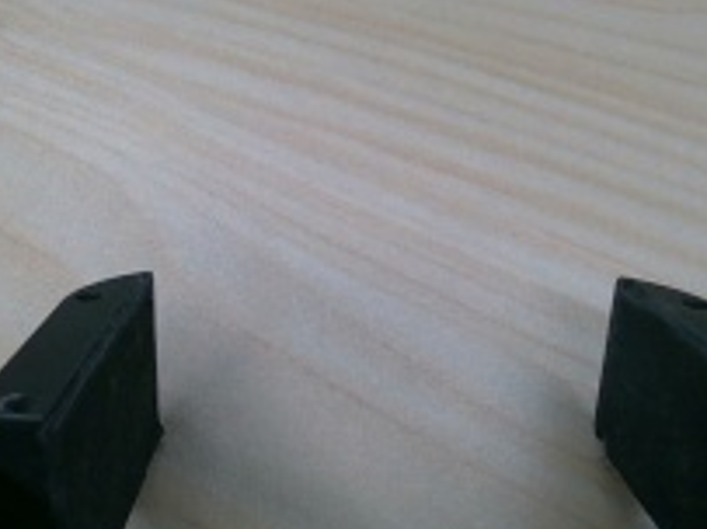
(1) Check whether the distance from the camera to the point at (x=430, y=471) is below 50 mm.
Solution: No.
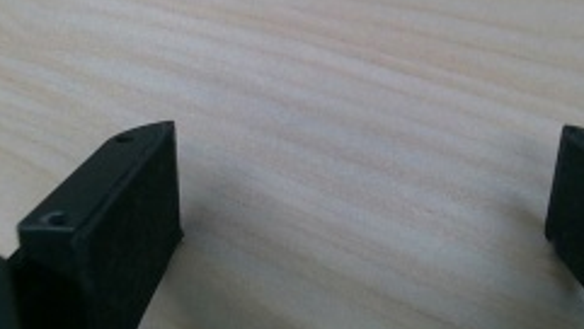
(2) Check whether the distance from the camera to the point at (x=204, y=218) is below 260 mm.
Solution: Yes.
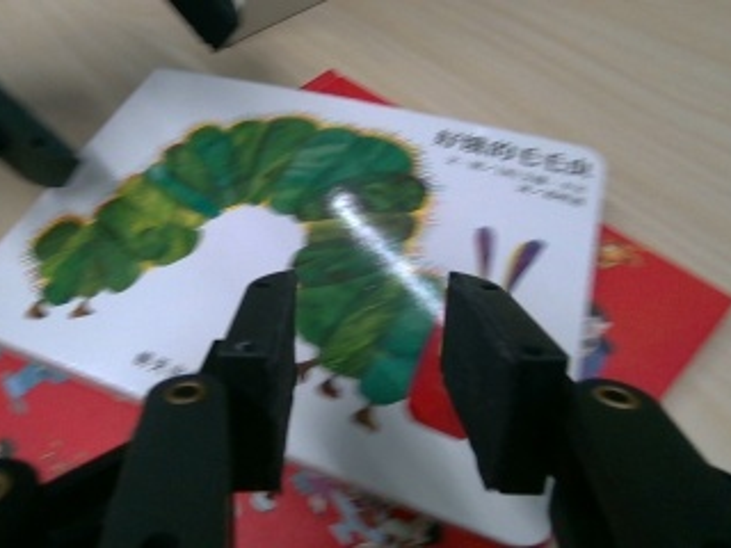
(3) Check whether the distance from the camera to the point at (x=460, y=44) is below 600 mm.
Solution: Yes.
